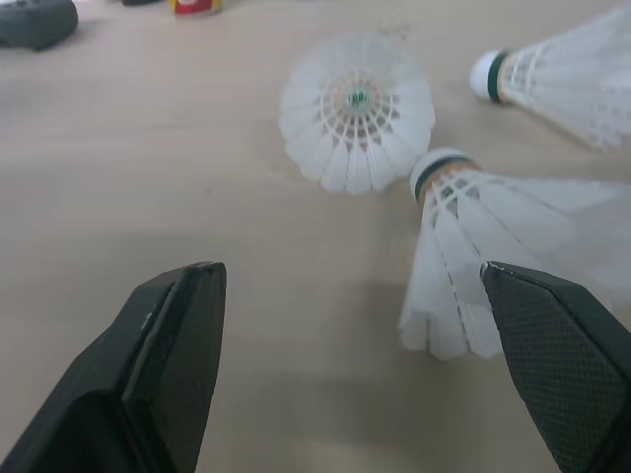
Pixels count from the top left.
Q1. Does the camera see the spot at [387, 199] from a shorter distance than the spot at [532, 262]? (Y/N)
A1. N

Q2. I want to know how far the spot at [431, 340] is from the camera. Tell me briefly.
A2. 120 millimetres or so.

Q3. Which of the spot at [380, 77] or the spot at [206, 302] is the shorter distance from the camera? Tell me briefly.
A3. the spot at [206, 302]

